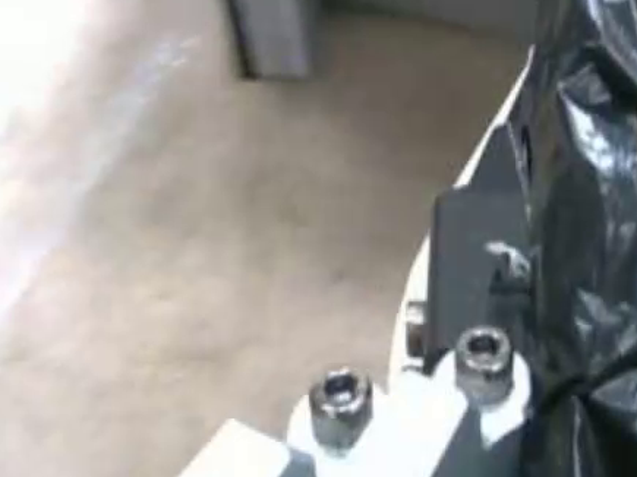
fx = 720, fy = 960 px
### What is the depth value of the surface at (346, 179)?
65.8 cm.

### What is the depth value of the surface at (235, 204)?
63.8 cm.

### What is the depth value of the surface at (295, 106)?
71.0 cm.

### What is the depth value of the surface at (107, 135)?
70.9 cm.

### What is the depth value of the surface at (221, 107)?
70.7 cm.

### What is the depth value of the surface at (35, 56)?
79.9 cm.

